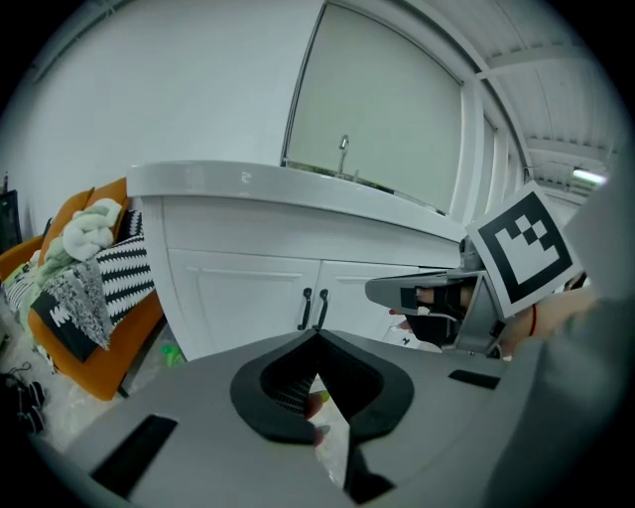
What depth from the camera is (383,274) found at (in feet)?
1.13

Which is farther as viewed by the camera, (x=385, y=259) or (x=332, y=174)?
(x=332, y=174)

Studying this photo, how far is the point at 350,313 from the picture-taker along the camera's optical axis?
1.216ft

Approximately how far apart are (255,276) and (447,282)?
0.915 feet

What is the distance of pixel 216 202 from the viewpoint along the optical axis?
20.2cm

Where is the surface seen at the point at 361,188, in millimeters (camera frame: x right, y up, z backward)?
(69, 105, -214)

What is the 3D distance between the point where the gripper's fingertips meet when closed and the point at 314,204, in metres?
0.16

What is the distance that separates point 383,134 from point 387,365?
1.21 meters

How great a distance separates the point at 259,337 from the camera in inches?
12.97

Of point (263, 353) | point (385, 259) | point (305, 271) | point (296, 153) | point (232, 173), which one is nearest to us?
point (263, 353)

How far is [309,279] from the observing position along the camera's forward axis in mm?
300

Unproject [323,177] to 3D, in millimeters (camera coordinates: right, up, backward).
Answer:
(10, 110, -195)

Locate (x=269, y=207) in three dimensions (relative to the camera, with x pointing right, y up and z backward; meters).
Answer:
(-0.076, 0.077, -0.228)

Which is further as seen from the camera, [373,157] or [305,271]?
[373,157]

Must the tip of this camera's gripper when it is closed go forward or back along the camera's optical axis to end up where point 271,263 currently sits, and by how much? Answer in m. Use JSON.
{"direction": "forward", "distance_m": 0.157}

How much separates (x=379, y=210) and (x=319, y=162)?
739 mm

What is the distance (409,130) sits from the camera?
802 mm

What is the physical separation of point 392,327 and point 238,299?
482 millimetres

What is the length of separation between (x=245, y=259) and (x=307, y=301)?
14.9 centimetres

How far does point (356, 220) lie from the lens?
0.901ft

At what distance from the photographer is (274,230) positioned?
0.24 m

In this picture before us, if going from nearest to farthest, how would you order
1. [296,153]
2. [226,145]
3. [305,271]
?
[305,271], [226,145], [296,153]

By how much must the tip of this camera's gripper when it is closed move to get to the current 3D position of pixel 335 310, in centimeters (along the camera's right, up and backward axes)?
(3.9, -7.9, -24.2)

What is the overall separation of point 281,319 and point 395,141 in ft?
4.07

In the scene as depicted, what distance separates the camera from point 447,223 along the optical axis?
0.29 m

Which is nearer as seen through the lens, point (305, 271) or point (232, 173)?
point (232, 173)

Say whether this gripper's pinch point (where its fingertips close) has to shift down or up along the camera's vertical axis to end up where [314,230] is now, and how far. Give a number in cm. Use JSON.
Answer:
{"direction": "up", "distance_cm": 9.8}
